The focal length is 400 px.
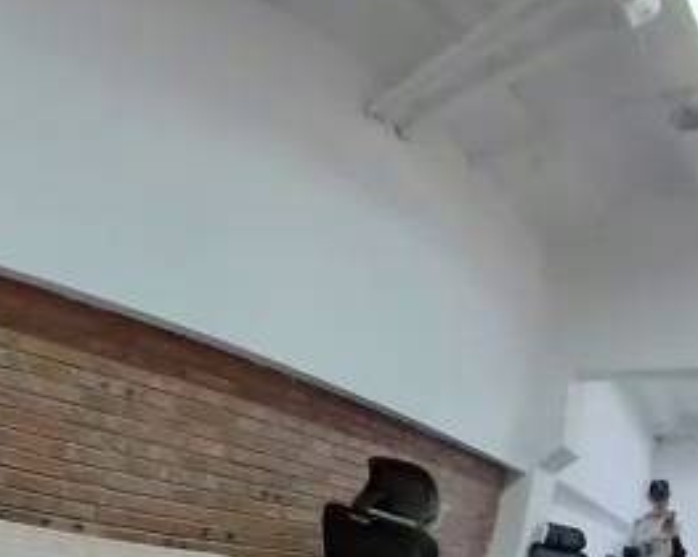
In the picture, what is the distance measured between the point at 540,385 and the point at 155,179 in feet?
9.496

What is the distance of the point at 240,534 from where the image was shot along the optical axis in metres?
1.251

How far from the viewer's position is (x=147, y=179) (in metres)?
1.273

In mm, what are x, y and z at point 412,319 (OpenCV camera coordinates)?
(305, 188, 2045)

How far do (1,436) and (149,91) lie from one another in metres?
1.309

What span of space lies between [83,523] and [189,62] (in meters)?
1.775

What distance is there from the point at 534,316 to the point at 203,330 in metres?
2.650

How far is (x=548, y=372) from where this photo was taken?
3.116 m

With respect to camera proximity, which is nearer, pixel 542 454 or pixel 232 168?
pixel 232 168

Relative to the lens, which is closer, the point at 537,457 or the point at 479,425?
the point at 479,425

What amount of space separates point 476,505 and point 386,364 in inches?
54.68

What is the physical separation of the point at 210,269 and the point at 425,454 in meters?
1.547

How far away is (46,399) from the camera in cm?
93.4

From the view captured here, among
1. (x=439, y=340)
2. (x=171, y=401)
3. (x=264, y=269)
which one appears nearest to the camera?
(x=171, y=401)

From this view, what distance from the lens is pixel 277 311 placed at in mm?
1484

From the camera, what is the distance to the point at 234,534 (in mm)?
1234

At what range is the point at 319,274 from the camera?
168.2 centimetres

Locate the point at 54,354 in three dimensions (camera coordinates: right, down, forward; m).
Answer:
(-0.878, 0.176, 0.996)

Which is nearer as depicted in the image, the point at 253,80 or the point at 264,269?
the point at 264,269

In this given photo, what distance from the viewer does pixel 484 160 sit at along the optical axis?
2893mm

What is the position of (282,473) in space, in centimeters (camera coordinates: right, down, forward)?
(-22.6, 75.4, 145.7)

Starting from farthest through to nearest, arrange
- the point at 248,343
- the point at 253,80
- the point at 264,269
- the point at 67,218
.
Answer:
the point at 253,80, the point at 264,269, the point at 248,343, the point at 67,218

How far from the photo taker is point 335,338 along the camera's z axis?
1653 mm
